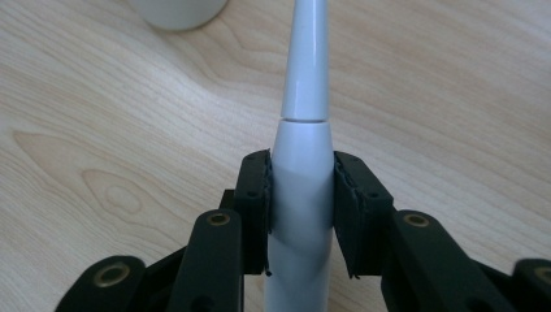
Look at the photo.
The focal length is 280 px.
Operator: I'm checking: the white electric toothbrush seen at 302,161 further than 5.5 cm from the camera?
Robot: yes
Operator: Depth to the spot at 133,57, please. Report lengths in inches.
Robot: 7.4 in
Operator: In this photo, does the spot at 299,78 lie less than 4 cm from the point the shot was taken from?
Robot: no
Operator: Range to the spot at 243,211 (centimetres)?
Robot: 7.4 cm
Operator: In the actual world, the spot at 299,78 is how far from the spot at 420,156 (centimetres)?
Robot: 10.9 cm
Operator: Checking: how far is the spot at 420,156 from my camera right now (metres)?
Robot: 0.161 m
